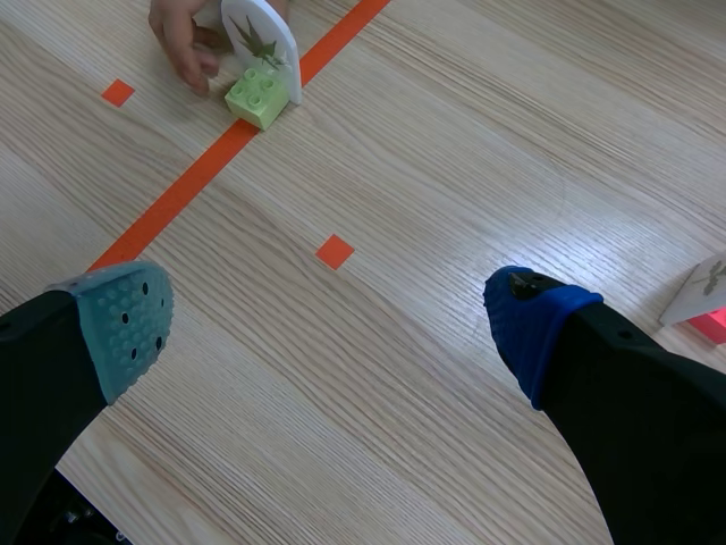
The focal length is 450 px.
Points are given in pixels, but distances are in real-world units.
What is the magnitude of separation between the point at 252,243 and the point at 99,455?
0.527ft

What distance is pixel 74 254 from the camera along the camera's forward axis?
30.5 centimetres

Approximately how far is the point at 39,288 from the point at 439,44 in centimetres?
35.1

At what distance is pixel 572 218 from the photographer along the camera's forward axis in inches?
12.43

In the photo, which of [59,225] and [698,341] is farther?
[59,225]

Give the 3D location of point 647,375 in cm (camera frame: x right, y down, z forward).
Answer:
(4.3, 1.6, 6.8)

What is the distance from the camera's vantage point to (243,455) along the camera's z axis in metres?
0.27

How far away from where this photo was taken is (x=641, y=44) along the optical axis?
1.197 ft

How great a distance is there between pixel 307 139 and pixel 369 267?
112 millimetres

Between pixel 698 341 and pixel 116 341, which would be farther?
pixel 698 341

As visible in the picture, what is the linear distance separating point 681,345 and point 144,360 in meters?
0.32

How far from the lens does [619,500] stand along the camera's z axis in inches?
2.99

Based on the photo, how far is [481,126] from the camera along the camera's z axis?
33.9 centimetres

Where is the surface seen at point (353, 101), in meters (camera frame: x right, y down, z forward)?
(-0.013, -0.132, 0.346)

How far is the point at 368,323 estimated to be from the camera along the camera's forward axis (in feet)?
0.96

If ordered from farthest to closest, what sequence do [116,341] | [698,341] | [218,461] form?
[698,341] > [218,461] > [116,341]

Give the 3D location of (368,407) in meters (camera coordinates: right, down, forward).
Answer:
(-0.001, 0.085, 0.275)

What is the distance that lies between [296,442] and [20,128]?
31.6 cm

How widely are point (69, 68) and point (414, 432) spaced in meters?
0.39

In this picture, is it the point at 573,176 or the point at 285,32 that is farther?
the point at 573,176

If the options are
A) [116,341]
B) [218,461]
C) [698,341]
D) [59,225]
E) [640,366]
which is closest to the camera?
[640,366]

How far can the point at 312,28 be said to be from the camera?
368mm

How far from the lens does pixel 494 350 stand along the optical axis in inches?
11.28
